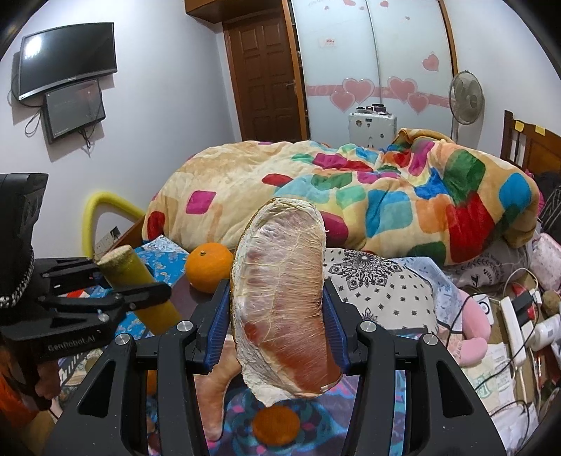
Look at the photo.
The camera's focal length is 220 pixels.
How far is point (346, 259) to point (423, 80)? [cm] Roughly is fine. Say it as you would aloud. two hundred two centimetres
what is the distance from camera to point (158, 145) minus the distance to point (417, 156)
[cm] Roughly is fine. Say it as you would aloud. eighty centimetres
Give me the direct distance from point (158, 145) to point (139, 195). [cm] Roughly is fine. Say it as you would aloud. forty-four centimetres
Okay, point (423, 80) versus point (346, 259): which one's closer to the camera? point (346, 259)
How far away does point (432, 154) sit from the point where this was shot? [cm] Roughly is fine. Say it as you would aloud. fifty-three centimetres
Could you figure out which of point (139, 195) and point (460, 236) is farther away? point (139, 195)
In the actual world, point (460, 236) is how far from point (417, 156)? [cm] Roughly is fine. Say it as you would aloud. forty-one centimetres
